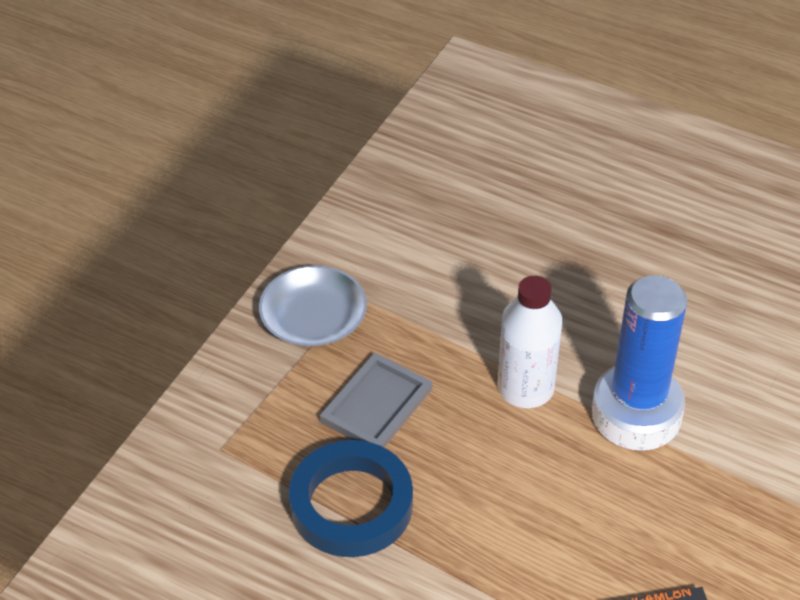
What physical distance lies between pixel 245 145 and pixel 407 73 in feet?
1.284

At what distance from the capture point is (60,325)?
268.9cm

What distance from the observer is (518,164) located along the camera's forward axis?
1684 millimetres

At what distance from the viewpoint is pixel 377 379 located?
4.828ft

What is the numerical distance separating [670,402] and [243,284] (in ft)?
4.764

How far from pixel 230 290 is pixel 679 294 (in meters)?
1.527

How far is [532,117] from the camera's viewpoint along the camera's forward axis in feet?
5.697

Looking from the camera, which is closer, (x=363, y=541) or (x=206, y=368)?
(x=363, y=541)

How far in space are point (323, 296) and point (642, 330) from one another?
36.7 cm

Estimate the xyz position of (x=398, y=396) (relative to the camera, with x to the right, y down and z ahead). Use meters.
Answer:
(-0.001, 0.093, 1.457)

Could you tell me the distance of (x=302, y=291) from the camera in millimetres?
1548

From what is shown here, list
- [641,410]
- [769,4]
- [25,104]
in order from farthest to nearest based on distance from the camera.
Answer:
[769,4]
[25,104]
[641,410]

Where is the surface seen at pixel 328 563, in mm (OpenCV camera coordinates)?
(-63, 233, 1338)

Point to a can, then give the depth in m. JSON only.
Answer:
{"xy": [634, 421], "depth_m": 1.396}

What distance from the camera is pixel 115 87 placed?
312.7 cm

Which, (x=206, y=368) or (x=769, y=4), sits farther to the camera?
(x=769, y=4)

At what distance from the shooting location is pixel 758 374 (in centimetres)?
148.0

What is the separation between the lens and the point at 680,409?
1407 millimetres
